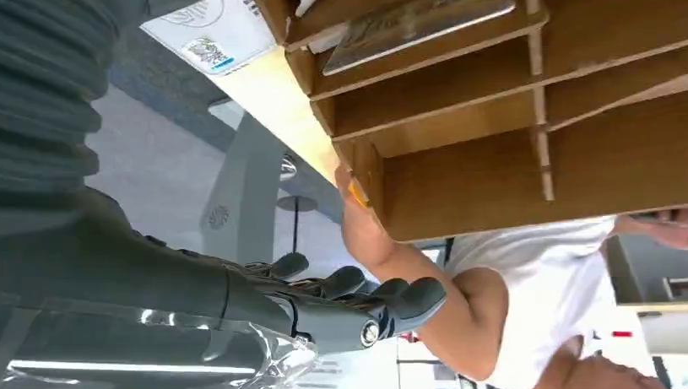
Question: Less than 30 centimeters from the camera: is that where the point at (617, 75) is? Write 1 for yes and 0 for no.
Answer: 1

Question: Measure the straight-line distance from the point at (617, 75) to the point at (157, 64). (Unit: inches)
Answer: About 56.9 inches.

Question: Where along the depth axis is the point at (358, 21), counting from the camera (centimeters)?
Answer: About 15.1 centimeters.

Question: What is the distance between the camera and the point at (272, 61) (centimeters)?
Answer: About 27.9 centimeters.

